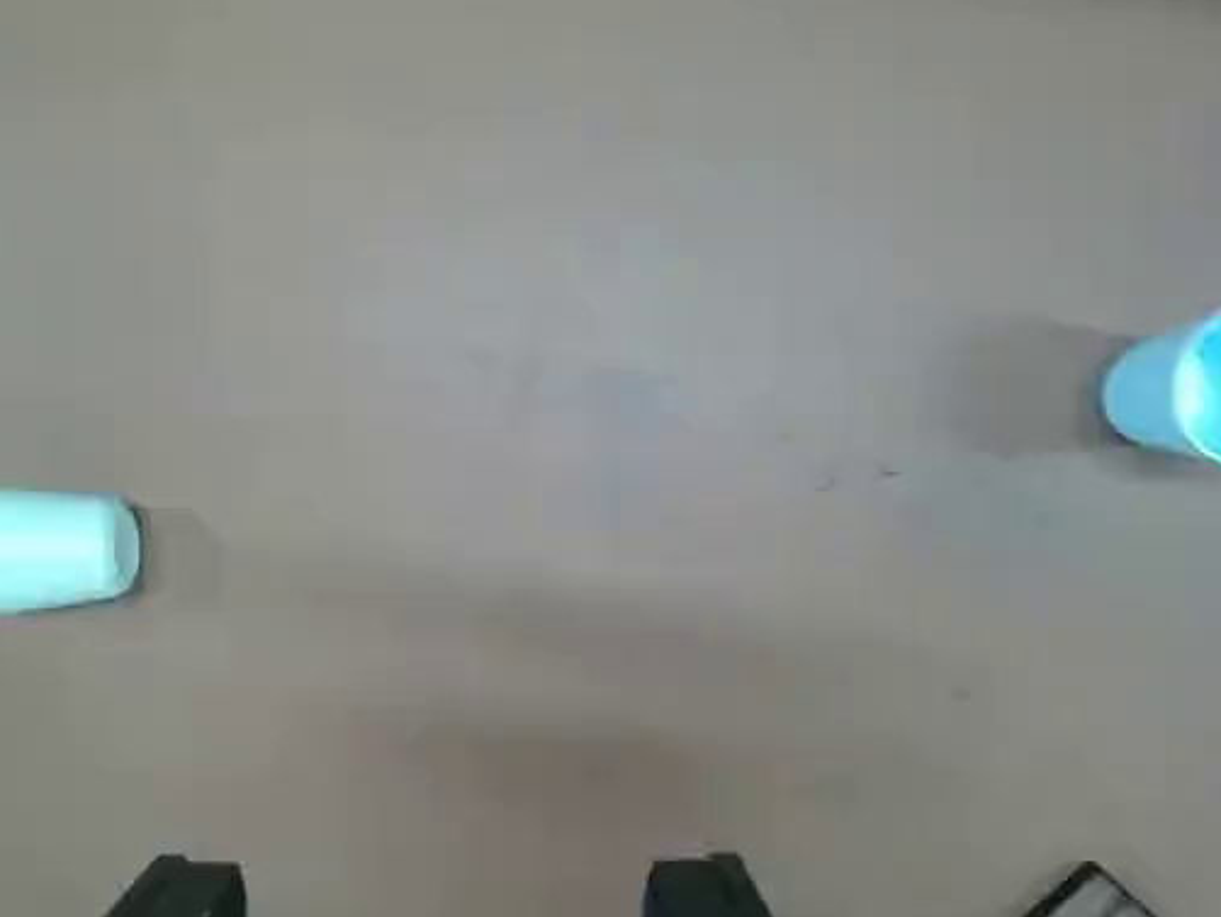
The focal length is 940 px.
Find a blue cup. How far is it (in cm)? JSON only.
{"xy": [20, 550], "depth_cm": 51.1}
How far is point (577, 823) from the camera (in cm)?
57.4
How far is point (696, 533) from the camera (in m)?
0.546
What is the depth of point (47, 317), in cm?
55.5
